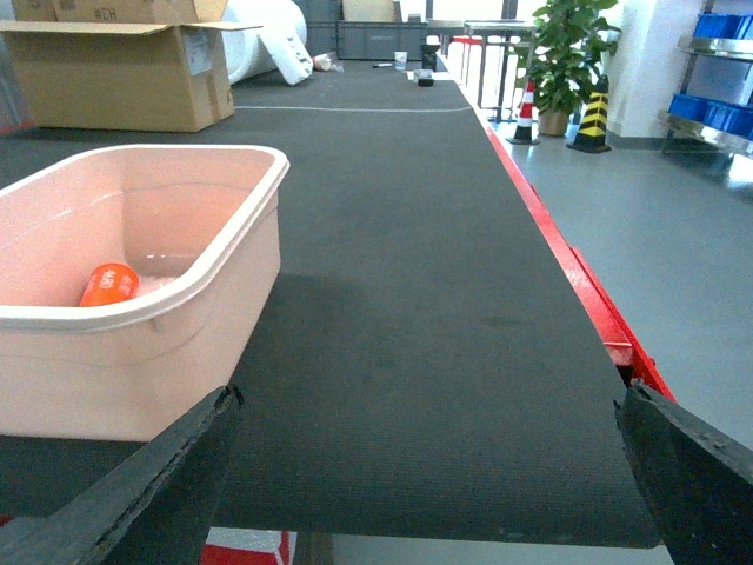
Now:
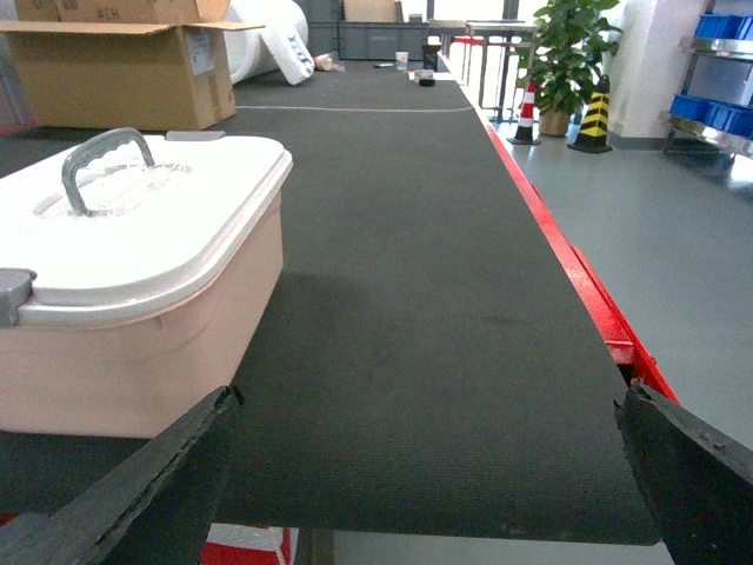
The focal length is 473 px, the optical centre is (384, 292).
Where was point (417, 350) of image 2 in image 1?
[415, 351]
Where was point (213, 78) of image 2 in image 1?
[211, 78]
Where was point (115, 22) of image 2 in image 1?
[113, 22]
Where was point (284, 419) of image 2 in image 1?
[281, 422]
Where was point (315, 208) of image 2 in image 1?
[314, 209]
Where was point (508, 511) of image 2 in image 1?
[507, 514]
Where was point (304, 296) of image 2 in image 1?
[302, 297]
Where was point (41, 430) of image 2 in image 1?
[36, 433]
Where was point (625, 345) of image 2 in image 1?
[624, 346]
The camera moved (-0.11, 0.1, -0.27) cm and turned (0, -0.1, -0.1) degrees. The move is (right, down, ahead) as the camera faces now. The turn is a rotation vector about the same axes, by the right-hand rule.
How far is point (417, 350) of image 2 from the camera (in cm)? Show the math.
Same point in image 1: (415, 351)
Lens distortion: small
Without the rotation = (415, 351) rotated by (0, 0.1, 0.1) degrees = (416, 351)
Shift in x = 416 - 417 = -1 px, too small to triangulate
Depth by eye ≈ 46.2 cm
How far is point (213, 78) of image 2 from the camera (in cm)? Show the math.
Same point in image 1: (211, 78)
Lens distortion: small
Without the rotation = (211, 78) rotated by (0, 0.1, 0.1) degrees = (212, 78)
Shift in x = 212 - 213 = -1 px, too small to triangulate
Depth by eye ≈ 127.5 cm
